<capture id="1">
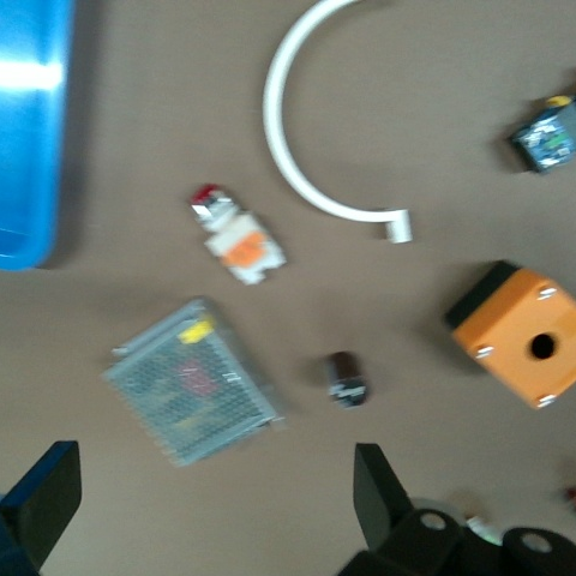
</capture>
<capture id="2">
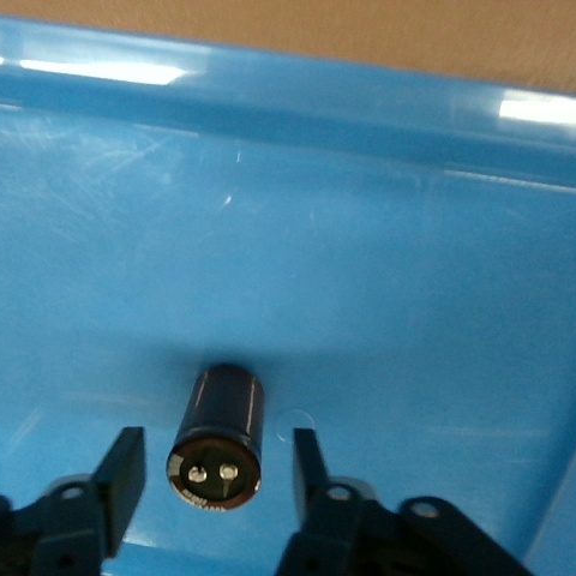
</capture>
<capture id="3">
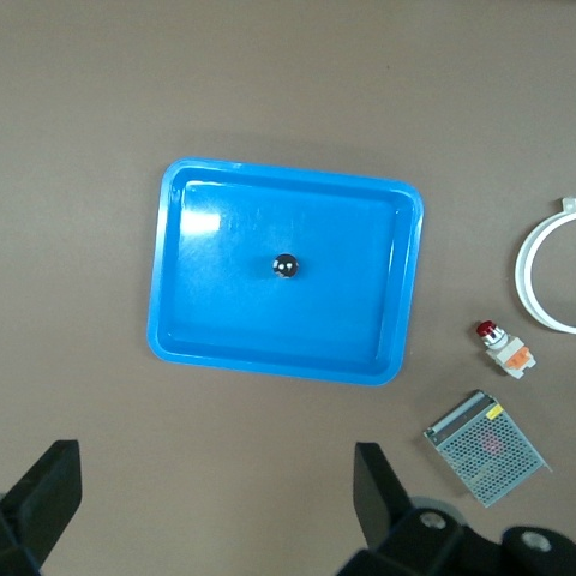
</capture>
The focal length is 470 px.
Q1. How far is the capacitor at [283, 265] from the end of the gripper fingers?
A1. 16.6 inches

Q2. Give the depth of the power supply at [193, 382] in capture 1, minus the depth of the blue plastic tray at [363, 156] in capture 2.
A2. 8.9 inches

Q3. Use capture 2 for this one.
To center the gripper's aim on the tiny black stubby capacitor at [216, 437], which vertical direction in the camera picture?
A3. up

